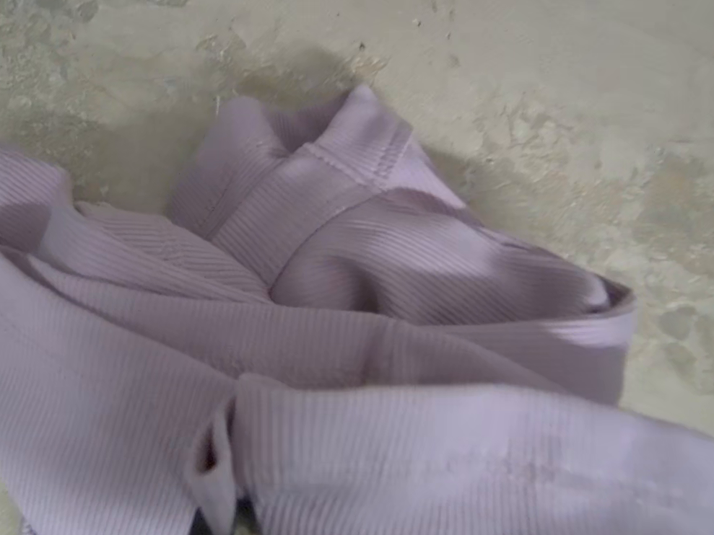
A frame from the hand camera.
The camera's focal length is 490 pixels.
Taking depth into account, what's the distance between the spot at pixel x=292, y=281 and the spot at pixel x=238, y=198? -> 32 millimeters
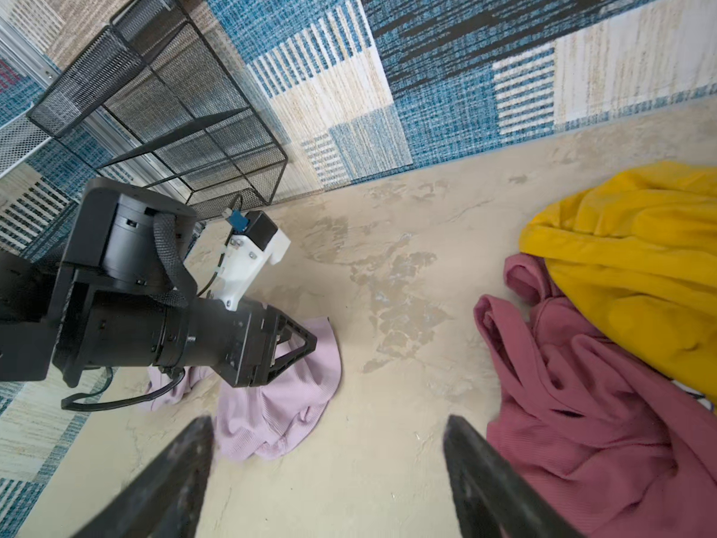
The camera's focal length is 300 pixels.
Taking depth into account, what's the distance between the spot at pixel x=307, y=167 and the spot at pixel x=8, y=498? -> 809 millimeters
